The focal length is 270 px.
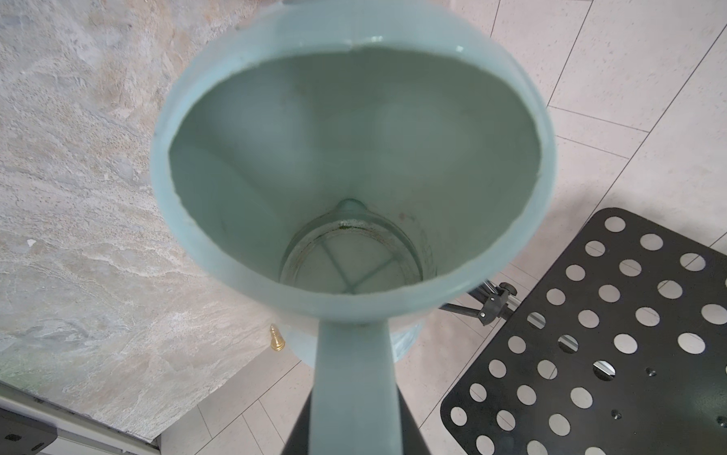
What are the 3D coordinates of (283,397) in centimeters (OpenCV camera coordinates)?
(-16.7, 33.1, 55.1)

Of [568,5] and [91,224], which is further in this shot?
[568,5]

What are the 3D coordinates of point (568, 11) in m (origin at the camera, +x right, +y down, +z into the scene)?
(0.282, -0.276, 0.399)

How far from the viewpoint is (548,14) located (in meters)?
0.414

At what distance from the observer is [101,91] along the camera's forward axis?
222 mm

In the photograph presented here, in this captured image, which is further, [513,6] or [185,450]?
[185,450]

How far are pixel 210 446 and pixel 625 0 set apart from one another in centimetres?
89.3

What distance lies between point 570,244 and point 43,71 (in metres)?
0.606

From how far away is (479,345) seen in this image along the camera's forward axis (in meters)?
0.620

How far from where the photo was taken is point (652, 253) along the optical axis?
0.383 metres

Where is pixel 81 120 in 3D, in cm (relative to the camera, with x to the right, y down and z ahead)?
(-23.6, -8.4, 22.1)

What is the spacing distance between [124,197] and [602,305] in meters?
0.591

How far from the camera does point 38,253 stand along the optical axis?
23.7 cm

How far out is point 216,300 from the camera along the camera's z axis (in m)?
0.405

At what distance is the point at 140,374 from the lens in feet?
1.208

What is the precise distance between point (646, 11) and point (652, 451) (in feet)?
1.572

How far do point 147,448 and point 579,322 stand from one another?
710 mm

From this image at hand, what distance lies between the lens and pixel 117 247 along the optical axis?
28.0cm

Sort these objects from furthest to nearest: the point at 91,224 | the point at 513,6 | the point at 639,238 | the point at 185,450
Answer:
the point at 185,450
the point at 513,6
the point at 639,238
the point at 91,224

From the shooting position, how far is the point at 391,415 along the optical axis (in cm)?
5.7

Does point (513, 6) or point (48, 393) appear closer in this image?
point (48, 393)

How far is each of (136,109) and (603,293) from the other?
583 mm

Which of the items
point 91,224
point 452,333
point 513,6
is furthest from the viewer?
point 452,333
